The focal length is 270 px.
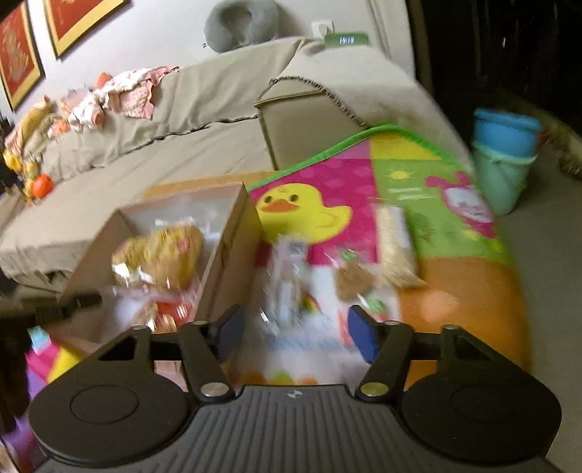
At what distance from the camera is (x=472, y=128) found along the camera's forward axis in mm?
789

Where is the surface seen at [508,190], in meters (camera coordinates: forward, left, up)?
(0.824, -0.865, 0.223)

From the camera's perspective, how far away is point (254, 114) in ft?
2.958

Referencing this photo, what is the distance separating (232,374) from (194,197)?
0.191 meters

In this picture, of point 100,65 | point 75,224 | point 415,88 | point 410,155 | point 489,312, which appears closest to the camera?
point 489,312

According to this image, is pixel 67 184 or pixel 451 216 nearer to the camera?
pixel 451 216

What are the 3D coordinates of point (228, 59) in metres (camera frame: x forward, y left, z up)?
(0.799, 0.240, 0.677)

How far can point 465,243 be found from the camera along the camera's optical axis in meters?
0.236

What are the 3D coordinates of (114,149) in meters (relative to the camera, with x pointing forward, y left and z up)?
(1.069, 0.892, 0.476)

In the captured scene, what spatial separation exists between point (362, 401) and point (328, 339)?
0.153 meters

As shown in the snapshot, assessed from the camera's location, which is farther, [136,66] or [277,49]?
[136,66]

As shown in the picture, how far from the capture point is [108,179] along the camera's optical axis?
815 mm

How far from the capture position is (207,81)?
85.2cm

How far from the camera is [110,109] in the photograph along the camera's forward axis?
3.023 feet

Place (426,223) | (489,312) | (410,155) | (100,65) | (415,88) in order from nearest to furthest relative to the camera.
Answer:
(489,312), (426,223), (415,88), (410,155), (100,65)

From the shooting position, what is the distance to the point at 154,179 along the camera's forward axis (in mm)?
677

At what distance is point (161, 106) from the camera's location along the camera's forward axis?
921mm

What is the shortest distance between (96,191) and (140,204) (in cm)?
71.8

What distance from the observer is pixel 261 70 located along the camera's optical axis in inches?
31.81

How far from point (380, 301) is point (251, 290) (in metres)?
0.119

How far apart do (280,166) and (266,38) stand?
783mm

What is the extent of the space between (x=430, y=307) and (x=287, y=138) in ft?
0.994

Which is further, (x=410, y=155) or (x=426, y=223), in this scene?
(x=410, y=155)
